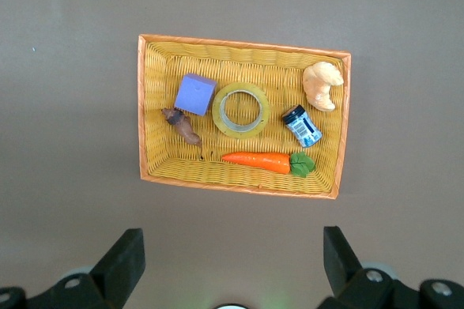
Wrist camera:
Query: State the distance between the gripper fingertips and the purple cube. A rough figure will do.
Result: 0.43 metres
